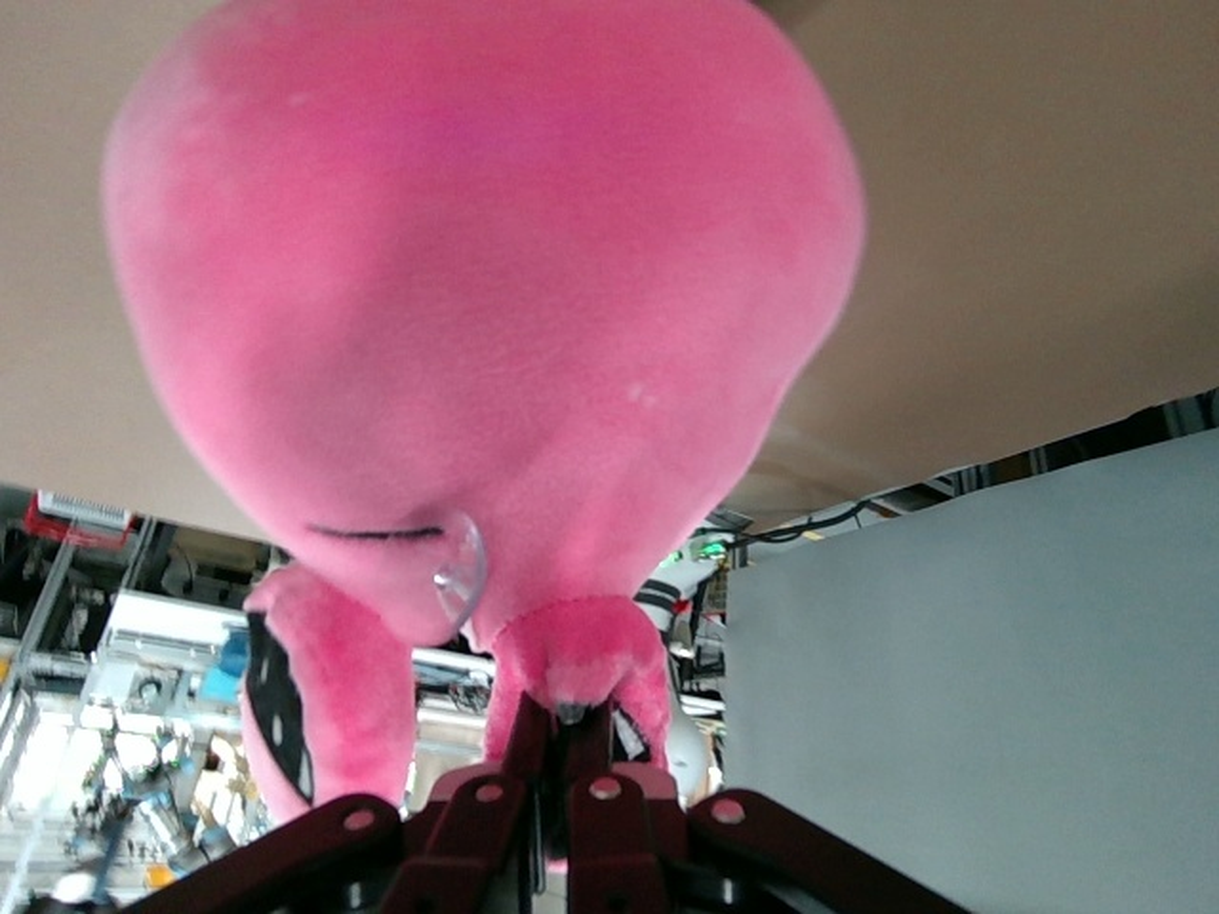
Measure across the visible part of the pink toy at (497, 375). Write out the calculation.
Actual span ≈ 15.0 cm
Endpoints: (176, 424), (831, 326)
Span in pixels = √((831 - 176)² + (424 - 326)²) = 662 px
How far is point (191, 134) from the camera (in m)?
0.14
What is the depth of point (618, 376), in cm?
15.3
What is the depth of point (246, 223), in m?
0.14
